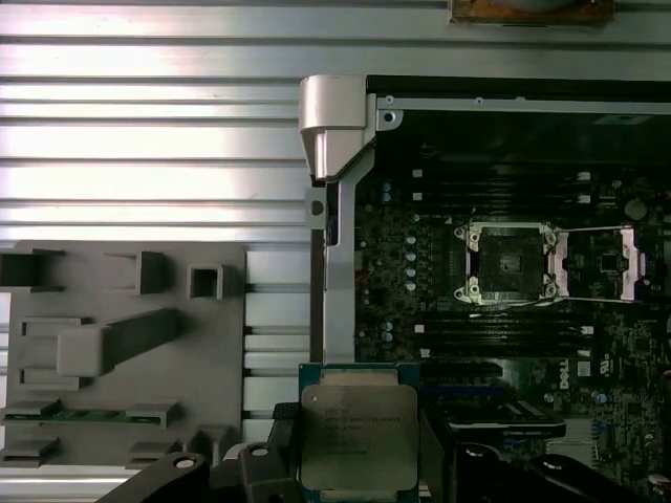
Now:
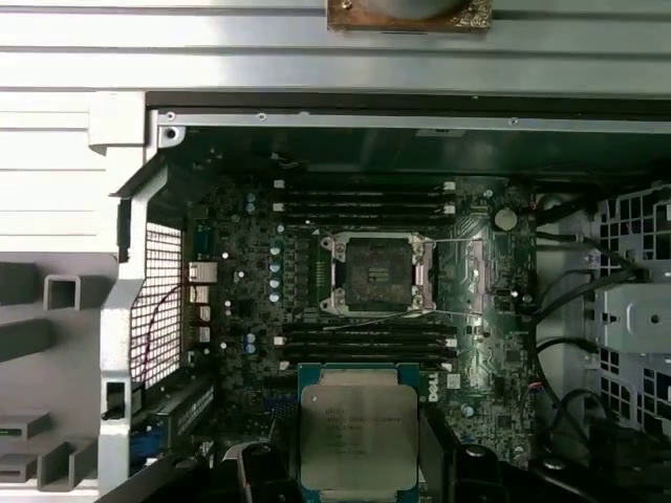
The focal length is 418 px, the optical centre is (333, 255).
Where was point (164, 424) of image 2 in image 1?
hidden
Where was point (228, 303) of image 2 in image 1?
[366, 291]
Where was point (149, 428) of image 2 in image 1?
hidden
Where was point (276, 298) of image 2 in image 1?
[413, 286]
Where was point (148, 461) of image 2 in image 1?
hidden
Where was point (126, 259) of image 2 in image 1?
[334, 242]
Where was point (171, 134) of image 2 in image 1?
[388, 118]
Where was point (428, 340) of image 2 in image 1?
[559, 328]
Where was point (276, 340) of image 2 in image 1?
[417, 327]
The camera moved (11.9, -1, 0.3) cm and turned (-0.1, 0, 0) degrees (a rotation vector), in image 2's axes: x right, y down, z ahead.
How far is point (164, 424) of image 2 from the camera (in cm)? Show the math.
Same point in image 1: hidden, so can't triangulate
Estimated depth ≈ 26.0 cm
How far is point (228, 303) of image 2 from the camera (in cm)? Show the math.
Same point in image 1: (366, 291)
Lens distortion: small
Corrected for the turn = (366, 291) rotated by (0.1, 0, 0) degrees = (366, 290)
Disparity in x = 366 − 228 = 138 px
Pixels from centre = 366 − 333 = 33 px
Depth = (focal length × move right − pixels from centre × move ahead) / disparity = (418 × 11.9 − 33 × 0.3) / 138 = (4974.2 − 9.9) / 138 = 4964.3 / 138 = 36.0 cm
